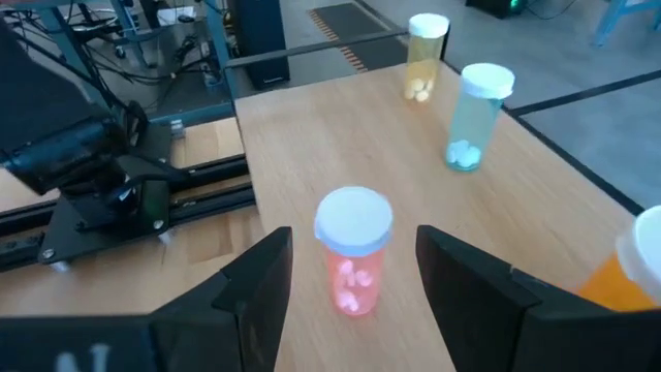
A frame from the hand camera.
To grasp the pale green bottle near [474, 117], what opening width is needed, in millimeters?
24 mm

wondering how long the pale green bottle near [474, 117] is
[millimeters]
66 mm

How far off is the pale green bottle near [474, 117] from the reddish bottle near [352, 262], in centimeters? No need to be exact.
12 cm

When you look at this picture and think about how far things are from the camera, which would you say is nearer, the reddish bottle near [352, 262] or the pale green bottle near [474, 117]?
The reddish bottle

